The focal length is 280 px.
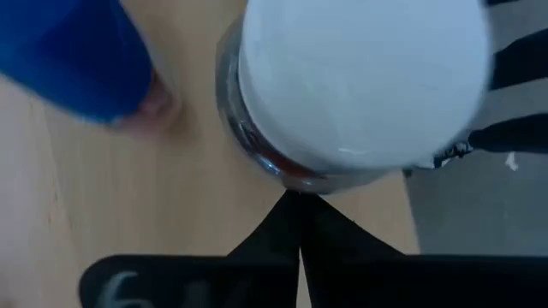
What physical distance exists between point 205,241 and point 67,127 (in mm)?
234

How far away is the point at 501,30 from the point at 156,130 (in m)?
1.583

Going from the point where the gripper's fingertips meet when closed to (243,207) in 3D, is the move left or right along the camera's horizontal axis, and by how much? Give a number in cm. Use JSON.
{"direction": "left", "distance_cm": 2.9}

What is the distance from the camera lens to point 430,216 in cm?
116.9

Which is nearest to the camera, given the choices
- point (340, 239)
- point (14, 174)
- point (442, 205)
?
point (340, 239)

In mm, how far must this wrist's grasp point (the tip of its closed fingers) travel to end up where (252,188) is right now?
59

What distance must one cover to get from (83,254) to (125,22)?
0.430ft

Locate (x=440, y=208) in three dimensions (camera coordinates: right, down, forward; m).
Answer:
(0.702, 0.220, 1.175)

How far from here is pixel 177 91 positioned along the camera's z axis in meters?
0.160

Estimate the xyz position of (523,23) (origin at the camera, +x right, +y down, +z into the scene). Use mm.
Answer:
(1091, -587, 1213)

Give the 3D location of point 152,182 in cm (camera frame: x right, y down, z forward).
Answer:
(-7.0, 1.5, 15.6)

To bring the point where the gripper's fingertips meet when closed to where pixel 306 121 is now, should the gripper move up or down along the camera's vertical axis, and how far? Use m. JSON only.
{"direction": "up", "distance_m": 0.026}

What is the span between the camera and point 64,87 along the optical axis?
0.258 ft

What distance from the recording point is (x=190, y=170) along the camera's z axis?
0.159 meters

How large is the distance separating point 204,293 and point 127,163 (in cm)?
14.2

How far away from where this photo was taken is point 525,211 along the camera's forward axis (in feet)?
4.002

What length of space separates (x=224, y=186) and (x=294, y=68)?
120 millimetres

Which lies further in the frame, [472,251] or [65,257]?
[472,251]

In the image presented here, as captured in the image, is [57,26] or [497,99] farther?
[497,99]

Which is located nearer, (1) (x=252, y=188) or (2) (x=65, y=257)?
(1) (x=252, y=188)

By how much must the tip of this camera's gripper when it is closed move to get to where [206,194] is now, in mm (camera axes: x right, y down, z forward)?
(-50, 3, 51)

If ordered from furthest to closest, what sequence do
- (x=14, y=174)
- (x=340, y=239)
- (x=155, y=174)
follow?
(x=14, y=174), (x=155, y=174), (x=340, y=239)

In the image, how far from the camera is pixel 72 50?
72mm

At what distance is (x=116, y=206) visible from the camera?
153mm

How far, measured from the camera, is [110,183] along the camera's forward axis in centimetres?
15.3

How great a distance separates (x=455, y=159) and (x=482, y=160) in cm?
13.4

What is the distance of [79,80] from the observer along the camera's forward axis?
78 mm
